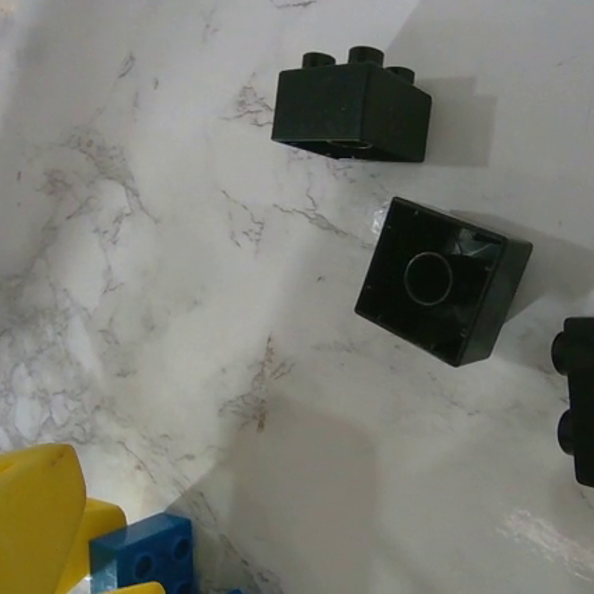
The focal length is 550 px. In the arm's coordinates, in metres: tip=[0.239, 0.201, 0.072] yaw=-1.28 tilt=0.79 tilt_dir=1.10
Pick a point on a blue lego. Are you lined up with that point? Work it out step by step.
Blue lego: at (143, 551)
Where the gripper would land if it went straight down: (492, 418)
Gap right in the image ≈ -0.126 m
Gap up in the image ≈ -0.061 m
Image right, in the arm's axes = (cos(yaw), sin(yaw)) = (cos(-1.28), sin(-1.28)) = (0.287, -0.958)
Image up, in the arm's axes = (-sin(yaw), cos(yaw)) = (0.958, 0.287)
Move = gap right × image right + gap up × image up = -0.126 × (0.287, -0.958) + (-0.061) × (0.958, 0.287) = (-0.095, 0.103) m
Goal = tip + move = (0.239, 0.201) + (-0.095, 0.103) = (0.144, 0.304) m
Length of the move = √((-0.095)² + 0.103²) = 0.140 m
Lined up (within 0.02 m)? 0.140 ≥ 0.02, so no
